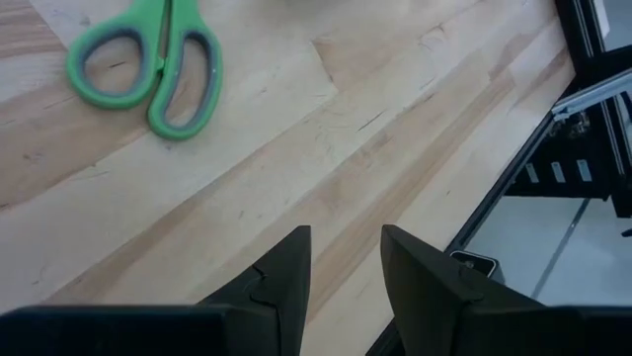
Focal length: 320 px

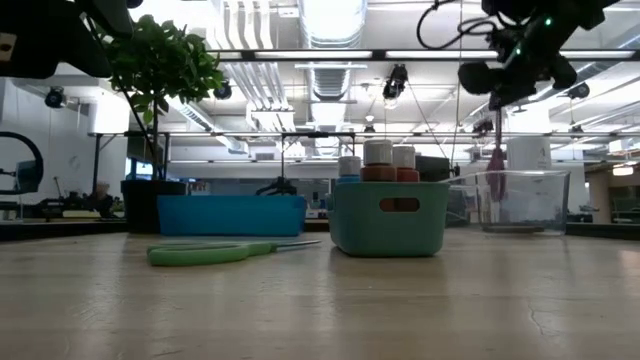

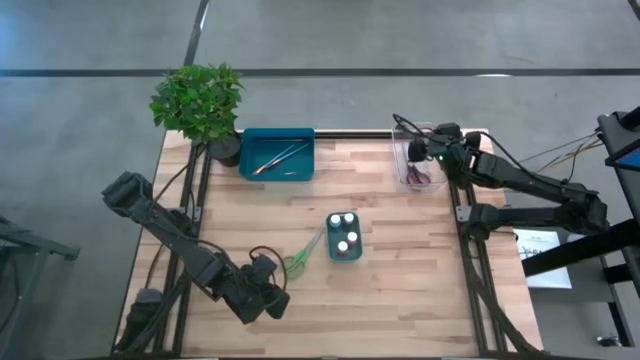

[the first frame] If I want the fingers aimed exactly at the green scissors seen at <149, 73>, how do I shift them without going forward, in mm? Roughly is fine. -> Left: 105 mm; up: 51 mm.
